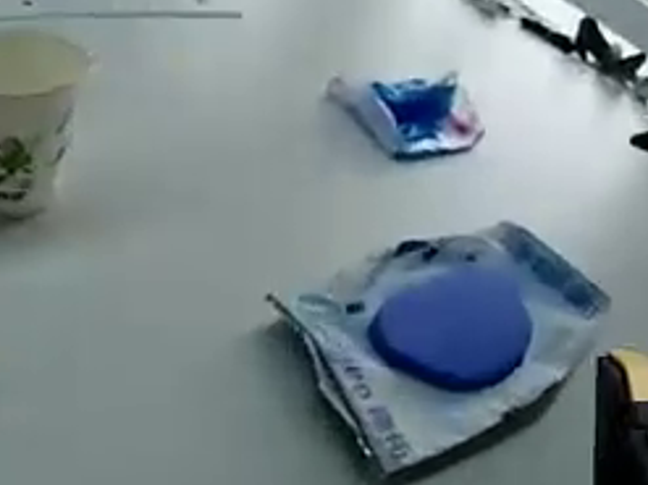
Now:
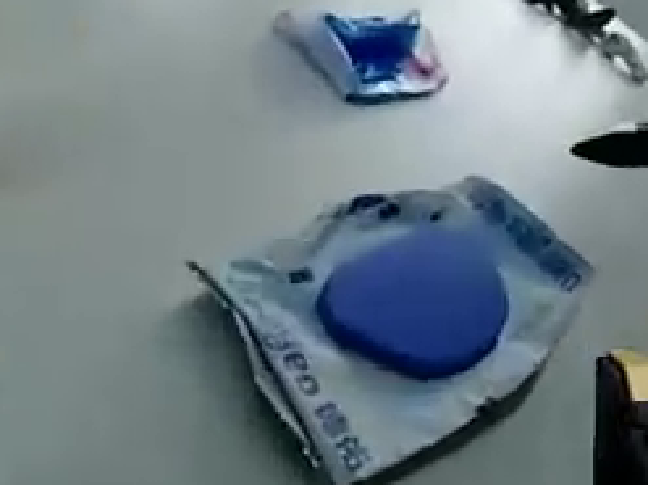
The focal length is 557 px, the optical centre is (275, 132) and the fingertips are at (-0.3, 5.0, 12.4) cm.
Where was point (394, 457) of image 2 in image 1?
[433, 450]
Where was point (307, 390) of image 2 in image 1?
[362, 395]
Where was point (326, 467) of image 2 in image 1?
[377, 456]
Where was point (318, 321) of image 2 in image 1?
[370, 343]
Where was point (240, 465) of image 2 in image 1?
[306, 457]
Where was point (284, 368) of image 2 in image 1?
[344, 377]
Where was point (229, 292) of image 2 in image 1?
[299, 318]
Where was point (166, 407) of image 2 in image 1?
[246, 411]
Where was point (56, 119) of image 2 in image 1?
[145, 178]
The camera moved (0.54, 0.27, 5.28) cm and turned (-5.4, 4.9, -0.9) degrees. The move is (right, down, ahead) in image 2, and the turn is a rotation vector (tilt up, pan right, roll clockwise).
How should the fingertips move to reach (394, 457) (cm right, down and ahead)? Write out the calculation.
Same point in image 1: (433, 450)
Lens distortion: too large to triangulate
Depth ≈ 17.4 cm
Right of the camera ≈ 4.3 cm
Down from the camera ≈ 11.8 cm
From the fingertips = (right, down, depth) - fingertips = (4.3, 11.8, 17.4) - (-0.3, 5.0, 12.4) = (4.6, 6.8, 5.0) cm
Between the fingers? no
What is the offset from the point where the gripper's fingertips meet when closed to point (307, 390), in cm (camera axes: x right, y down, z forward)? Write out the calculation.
Same point in image 1: (362, 395)
Lens distortion: too large to triangulate
Depth ≈ 18.3 cm
Right of the camera ≈ 1.2 cm
Down from the camera ≈ 9.2 cm
From the fingertips = (right, down, depth) - fingertips = (1.2, 9.2, 18.3) - (-0.3, 5.0, 12.4) = (1.5, 4.2, 5.9) cm
Between the fingers? no
